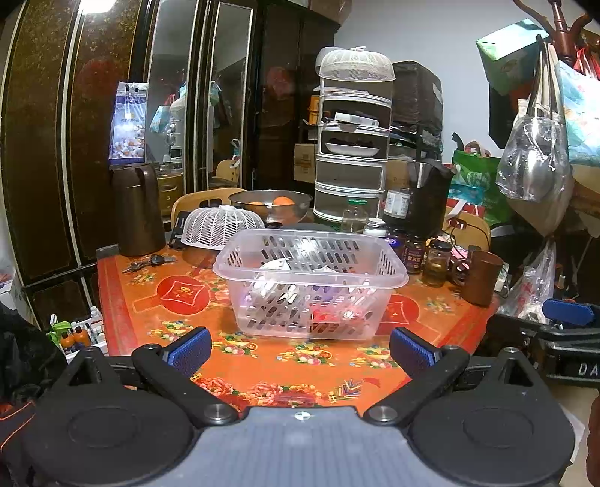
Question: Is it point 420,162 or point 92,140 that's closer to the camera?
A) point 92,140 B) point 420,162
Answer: B)

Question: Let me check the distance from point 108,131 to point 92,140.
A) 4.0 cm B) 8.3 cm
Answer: B)

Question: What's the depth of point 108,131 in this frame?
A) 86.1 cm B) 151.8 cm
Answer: A)

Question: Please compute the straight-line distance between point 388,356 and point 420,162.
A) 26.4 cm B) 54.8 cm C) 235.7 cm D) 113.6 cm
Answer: B)

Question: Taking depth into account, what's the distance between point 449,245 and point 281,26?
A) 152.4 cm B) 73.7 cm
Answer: A)

